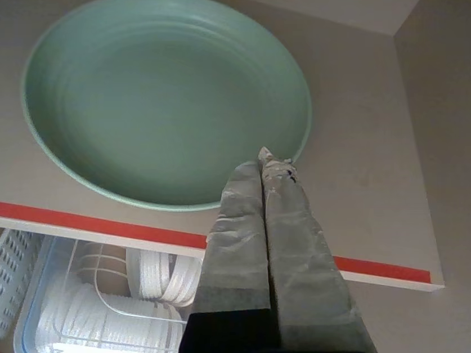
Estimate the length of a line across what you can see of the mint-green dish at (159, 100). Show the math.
Actual size ~ 20.0 cm
Opposite edges: (22, 85), (311, 117)
Apparent size = sqrt((311 - 22)**2 + (117 - 85)**2) = 291 px
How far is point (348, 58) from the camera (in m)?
0.354
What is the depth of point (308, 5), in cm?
37.7
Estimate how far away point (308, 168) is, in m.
0.282
